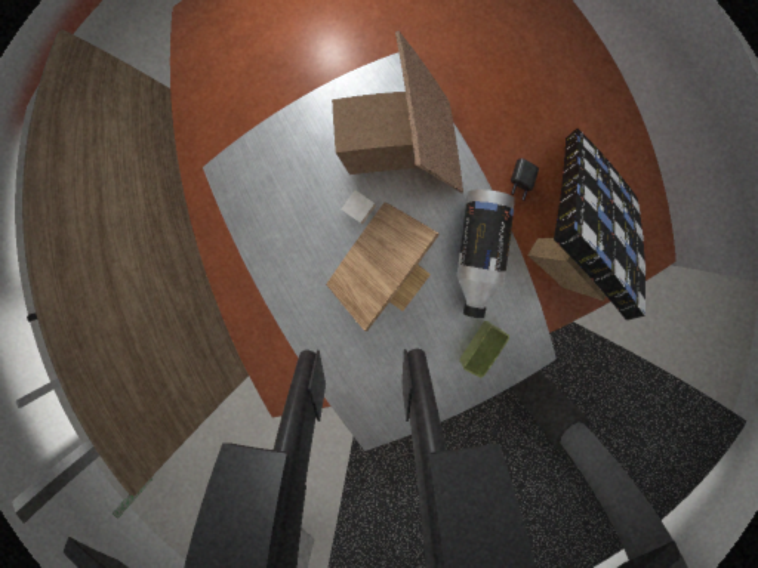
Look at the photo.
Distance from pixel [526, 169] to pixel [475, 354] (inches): 11.1
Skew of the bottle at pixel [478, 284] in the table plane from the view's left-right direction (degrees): 83
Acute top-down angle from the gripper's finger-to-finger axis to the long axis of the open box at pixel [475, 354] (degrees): 60
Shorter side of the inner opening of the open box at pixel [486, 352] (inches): 1.3
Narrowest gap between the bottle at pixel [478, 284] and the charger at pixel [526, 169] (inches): 0.7
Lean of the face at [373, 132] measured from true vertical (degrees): 90
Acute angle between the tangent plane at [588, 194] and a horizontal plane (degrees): 30
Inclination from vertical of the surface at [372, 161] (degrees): 0
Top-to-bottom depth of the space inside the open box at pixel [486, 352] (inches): 1.0
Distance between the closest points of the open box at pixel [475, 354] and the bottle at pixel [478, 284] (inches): 0.9
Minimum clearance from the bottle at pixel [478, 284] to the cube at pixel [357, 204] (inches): 4.6
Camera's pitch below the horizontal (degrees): 81
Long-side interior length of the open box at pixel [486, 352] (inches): 2.8
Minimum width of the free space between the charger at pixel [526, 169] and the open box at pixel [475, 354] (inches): 7.2
